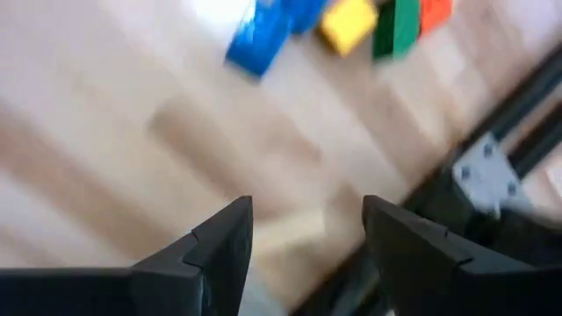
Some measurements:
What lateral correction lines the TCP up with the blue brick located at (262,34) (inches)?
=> left by 1.1 in
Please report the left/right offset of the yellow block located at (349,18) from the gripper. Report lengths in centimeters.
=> right by 3.6 cm
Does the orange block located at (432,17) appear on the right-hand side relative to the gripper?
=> yep
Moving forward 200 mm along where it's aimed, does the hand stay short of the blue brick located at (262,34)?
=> nope
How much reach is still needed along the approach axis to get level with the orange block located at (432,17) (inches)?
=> 6.3 in
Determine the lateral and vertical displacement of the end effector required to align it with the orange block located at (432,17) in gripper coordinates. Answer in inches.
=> right by 4.3 in, up by 3.3 in
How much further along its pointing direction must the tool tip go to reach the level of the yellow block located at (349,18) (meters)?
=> 0.138 m
